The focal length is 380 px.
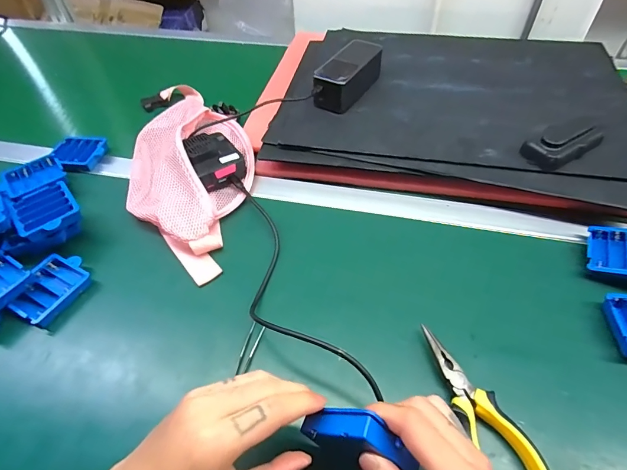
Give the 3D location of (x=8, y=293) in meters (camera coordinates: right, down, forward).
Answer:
(-0.316, 0.060, 0.391)

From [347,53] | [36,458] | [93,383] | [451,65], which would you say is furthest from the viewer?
[451,65]

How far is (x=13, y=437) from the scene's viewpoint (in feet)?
1.052

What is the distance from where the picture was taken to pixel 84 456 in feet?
1.021

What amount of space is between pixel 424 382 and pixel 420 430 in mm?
121

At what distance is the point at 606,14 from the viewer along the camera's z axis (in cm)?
87.6

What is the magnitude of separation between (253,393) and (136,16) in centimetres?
154.9

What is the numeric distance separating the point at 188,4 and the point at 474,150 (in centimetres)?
137.6

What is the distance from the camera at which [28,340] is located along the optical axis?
39.4 centimetres

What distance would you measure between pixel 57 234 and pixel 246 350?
26.4 centimetres

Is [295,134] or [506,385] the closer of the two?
[506,385]

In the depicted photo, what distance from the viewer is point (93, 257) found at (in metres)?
0.445

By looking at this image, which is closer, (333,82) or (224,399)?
(224,399)

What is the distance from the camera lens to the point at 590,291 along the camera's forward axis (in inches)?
15.73

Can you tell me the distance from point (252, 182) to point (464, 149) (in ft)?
0.931

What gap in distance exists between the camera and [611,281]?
1.317ft

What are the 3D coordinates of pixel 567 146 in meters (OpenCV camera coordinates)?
(0.303, -0.106, 0.445)

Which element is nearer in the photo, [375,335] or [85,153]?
[375,335]

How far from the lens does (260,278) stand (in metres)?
0.423

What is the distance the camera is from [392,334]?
38.7 centimetres

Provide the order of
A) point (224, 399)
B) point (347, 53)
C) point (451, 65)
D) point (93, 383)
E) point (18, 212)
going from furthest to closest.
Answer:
1. point (451, 65)
2. point (347, 53)
3. point (18, 212)
4. point (93, 383)
5. point (224, 399)

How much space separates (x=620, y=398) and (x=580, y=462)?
80 millimetres

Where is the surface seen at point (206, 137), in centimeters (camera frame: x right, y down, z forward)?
(-14.7, -13.4, 51.7)
